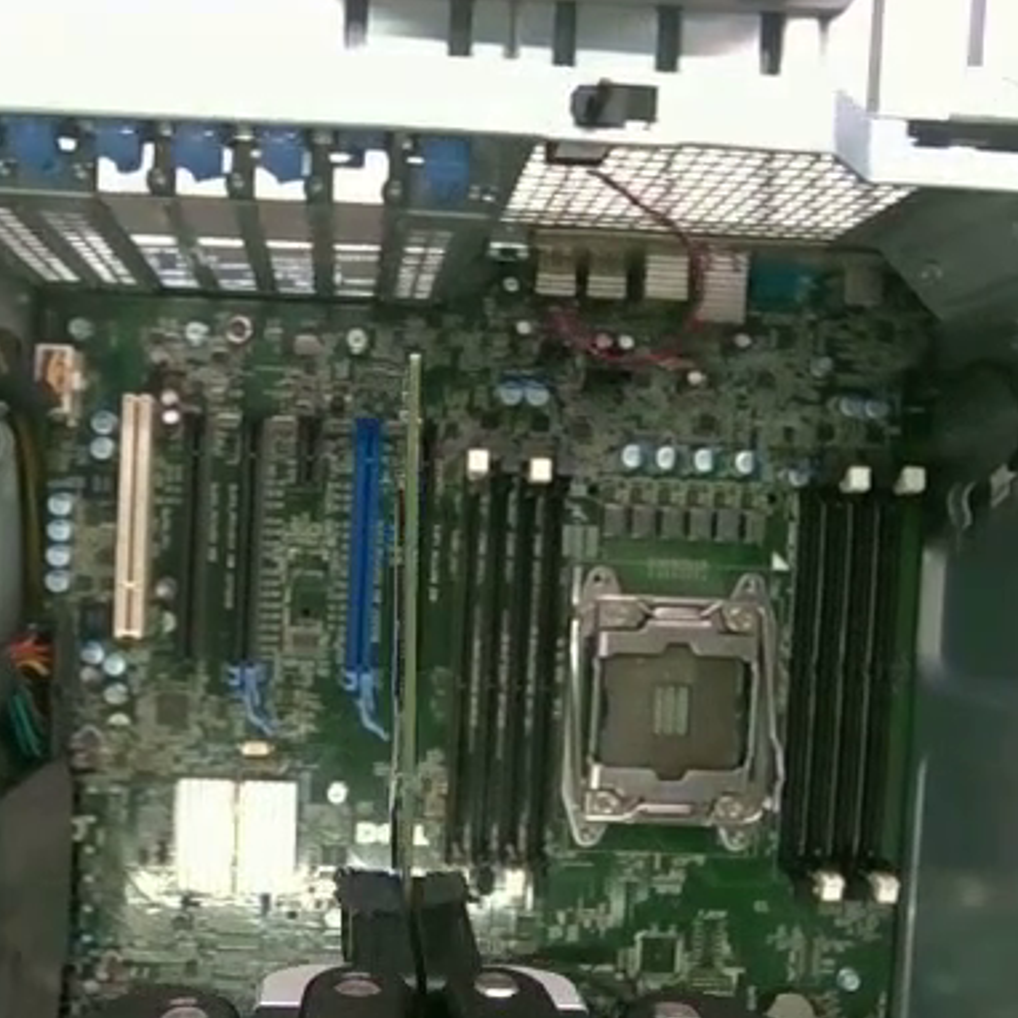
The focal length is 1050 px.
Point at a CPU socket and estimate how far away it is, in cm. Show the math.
Pixel: (672, 699)
Edge pixels: (671, 598), (671, 822)
Span in pixels = 822 − 598 = 224 px
Physical span ≈ 8.3 cm
Distance = focal length × physical span / span in pixels = 1050 × 8.3 / 224 = 38.9 cm
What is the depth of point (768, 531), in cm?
38.9
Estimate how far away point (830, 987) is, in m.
0.396
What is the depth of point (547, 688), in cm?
38.8
